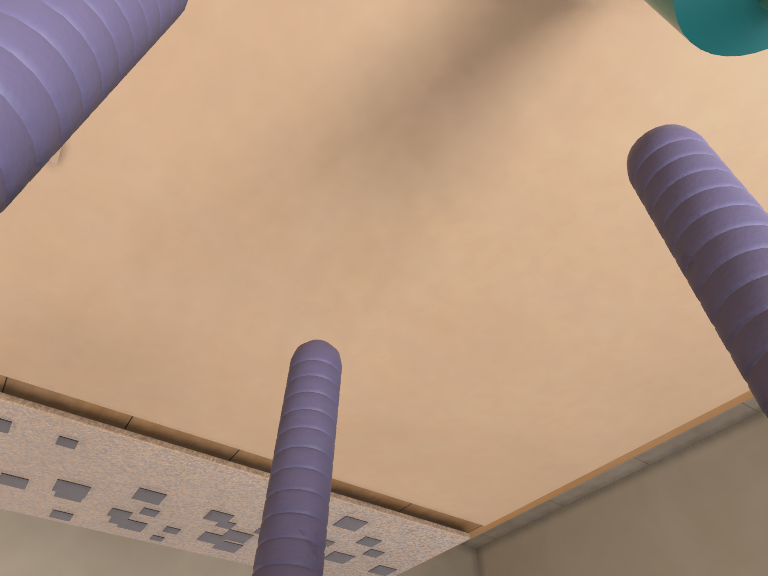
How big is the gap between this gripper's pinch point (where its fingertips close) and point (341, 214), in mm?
241

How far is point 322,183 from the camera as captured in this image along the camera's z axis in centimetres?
35.9

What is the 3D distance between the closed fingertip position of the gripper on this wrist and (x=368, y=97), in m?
0.199

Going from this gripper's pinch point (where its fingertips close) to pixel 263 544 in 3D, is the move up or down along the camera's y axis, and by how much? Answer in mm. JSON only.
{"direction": "down", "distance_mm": 87}

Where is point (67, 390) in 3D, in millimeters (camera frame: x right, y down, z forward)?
(-309, 100, 526)

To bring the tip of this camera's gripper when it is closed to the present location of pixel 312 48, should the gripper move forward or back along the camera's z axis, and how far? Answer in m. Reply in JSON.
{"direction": "forward", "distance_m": 0.160}

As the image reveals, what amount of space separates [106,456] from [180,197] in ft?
1.218

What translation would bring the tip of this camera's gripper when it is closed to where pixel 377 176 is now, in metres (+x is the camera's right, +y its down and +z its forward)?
(-0.004, -0.048, 0.217)

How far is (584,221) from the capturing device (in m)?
0.379

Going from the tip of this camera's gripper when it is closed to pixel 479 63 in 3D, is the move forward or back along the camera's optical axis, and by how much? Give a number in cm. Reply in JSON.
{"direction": "forward", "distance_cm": 16.5}

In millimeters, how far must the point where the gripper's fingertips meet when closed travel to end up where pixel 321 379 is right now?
61

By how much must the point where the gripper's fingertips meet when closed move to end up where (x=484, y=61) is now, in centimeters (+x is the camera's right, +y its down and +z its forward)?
(5.7, -10.2, 16.4)

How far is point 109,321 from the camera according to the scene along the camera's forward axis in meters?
0.456

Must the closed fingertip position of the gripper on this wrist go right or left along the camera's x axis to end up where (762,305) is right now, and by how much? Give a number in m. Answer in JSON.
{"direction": "right", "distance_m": 0.058}

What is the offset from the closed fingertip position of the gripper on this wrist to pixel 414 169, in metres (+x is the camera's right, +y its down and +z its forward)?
(0.020, -0.052, 0.213)

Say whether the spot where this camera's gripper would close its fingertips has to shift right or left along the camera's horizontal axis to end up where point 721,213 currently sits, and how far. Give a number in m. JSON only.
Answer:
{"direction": "right", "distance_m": 0.061}

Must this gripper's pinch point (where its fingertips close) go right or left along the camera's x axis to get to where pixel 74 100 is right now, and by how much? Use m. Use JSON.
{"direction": "left", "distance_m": 0.036}

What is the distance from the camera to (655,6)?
18.3 cm

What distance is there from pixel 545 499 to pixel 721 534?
156.0 cm

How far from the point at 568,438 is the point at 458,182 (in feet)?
1.161
